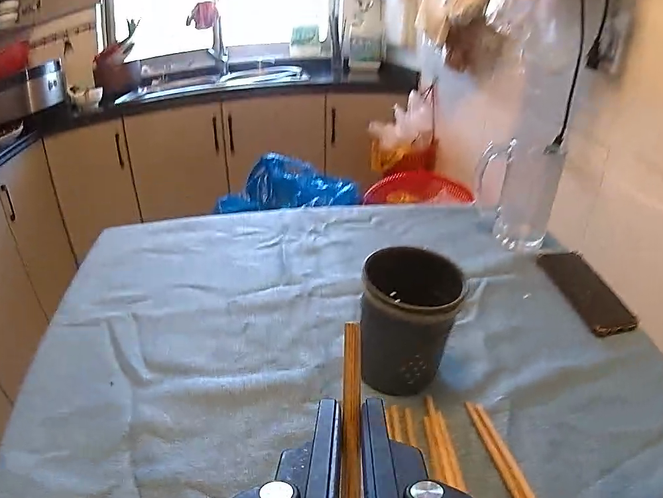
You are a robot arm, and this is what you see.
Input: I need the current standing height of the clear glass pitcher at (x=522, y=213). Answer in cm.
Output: Its top is 13.9 cm up.
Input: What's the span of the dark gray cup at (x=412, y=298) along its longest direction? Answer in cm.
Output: Looks like 12.3 cm.
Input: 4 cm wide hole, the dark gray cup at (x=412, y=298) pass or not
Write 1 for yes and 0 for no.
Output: 0
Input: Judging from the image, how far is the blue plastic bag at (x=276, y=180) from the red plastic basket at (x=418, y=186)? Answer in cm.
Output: ~36.7 cm
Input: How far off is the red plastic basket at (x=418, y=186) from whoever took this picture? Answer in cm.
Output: 102.2 cm.
